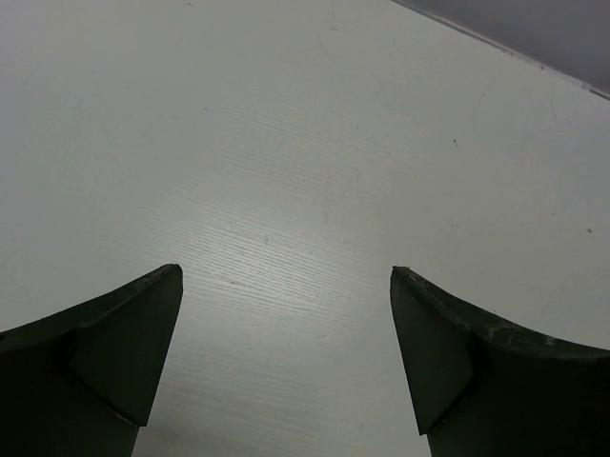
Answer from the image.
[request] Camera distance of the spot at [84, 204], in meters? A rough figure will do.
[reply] The spot at [84, 204] has a depth from the camera of 0.32 meters.
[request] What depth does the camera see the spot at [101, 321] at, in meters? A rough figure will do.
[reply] The depth of the spot at [101, 321] is 0.09 meters.
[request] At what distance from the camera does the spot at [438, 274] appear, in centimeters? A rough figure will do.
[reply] The z-distance from the camera to the spot at [438, 274] is 39 centimeters.
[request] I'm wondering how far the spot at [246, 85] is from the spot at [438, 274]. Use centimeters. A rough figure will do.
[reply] Measured point to point, the spot at [438, 274] and the spot at [246, 85] are 28 centimeters apart.
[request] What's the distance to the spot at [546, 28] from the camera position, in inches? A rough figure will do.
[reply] The spot at [546, 28] appears at a camera distance of 20 inches.
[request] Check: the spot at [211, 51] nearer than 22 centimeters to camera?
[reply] No
